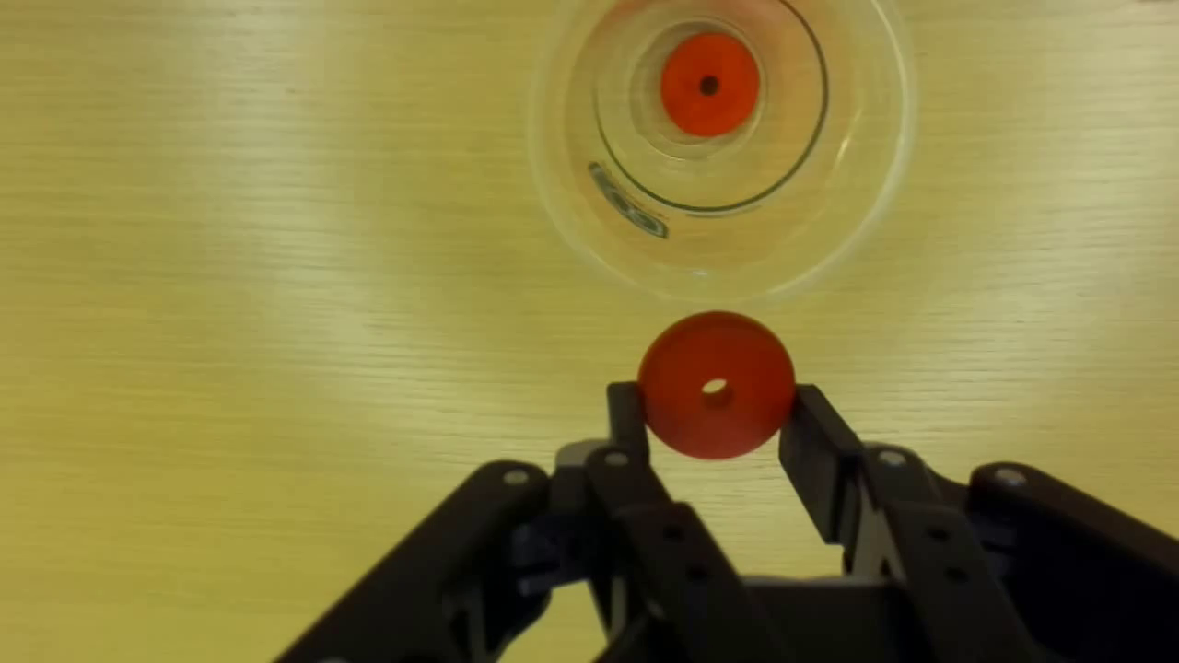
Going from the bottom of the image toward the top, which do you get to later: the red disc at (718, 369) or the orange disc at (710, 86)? the orange disc
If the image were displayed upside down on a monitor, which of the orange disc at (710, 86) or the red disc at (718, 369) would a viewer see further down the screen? the orange disc
